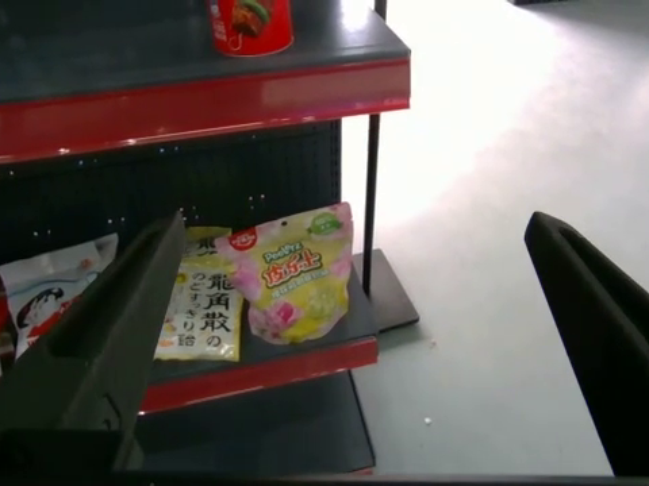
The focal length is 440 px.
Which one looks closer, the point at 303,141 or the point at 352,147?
the point at 303,141

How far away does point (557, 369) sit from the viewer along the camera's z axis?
1.29 m

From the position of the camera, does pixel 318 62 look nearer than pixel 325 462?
Yes

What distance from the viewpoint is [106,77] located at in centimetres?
32.9

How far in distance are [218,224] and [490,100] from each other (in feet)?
6.29

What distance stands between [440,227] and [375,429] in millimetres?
805

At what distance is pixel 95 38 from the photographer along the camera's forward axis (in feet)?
1.30

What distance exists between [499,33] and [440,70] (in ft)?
2.30

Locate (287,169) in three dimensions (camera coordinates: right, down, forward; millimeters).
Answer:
(-66, -131, 795)

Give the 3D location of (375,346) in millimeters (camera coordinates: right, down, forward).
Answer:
(78, 159, 677)

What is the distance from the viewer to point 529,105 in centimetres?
225.1

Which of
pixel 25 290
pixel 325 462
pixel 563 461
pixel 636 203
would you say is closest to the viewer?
pixel 25 290

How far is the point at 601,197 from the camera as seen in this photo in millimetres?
1812

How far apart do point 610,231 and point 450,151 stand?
0.70m

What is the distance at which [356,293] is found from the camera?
731 mm

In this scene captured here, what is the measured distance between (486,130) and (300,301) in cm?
180.2

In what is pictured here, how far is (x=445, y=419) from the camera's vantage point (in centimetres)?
118.0

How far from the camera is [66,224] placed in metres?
0.76

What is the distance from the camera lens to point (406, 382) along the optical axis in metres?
1.24

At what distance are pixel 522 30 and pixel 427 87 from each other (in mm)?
1034

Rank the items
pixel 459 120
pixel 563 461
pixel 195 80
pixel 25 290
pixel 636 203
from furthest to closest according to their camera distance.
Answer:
pixel 459 120, pixel 636 203, pixel 563 461, pixel 25 290, pixel 195 80

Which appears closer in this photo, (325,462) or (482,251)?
(325,462)

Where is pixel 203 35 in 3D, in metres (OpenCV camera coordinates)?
(-0.107, -0.184, 0.390)
